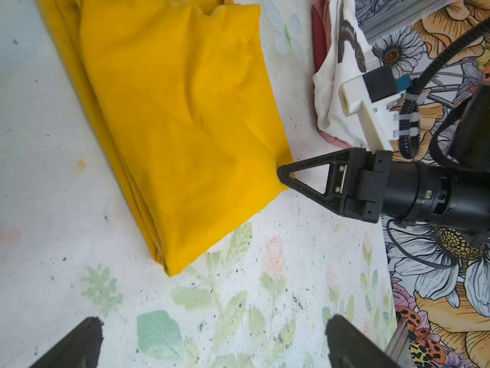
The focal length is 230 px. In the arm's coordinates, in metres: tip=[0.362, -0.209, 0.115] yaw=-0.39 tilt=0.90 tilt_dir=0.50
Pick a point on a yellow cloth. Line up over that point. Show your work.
Yellow cloth: pixel (165, 62)
Going straight down, the gripper lands at: (126, 294)
Error right in the picture ≈ 0.011 m
Error up in the picture ≈ 0.172 m
Picture right, in the arm's axes = (cos(yaw), sin(yaw)) = (cos(-0.39), sin(-0.39)) = (0.925, -0.380)
Picture up, in the arm's axes = (-sin(yaw), cos(yaw)) = (0.380, 0.925)
Move = error right × picture right + error up × picture up = 0.011 × (0.925, -0.380) + 0.172 × (0.380, 0.925) = (0.076, 0.155) m
Target = tip + move = (0.362, -0.209) + (0.076, 0.155) = (0.438, -0.054) m
Distance to move = √(0.076² + 0.155²) = 0.173 m
Lined up before the move (within 0.02 m)? 0.173 ≥ 0.02, so no
